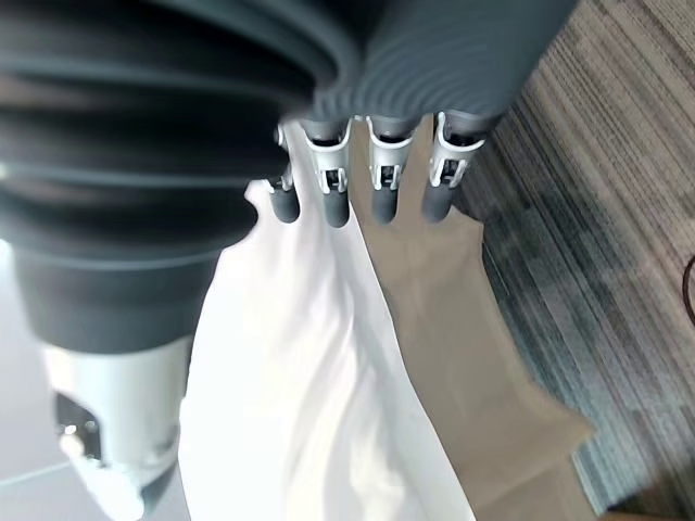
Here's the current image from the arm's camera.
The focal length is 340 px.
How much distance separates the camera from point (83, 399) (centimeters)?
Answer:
About 6.0 cm.
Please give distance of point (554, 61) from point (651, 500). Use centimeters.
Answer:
About 79.2 cm.
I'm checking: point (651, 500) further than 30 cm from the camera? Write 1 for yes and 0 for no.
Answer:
1
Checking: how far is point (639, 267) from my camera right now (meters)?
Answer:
About 0.563 m.
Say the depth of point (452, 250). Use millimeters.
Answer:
About 421 mm.
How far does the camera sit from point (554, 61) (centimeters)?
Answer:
About 63.1 cm.
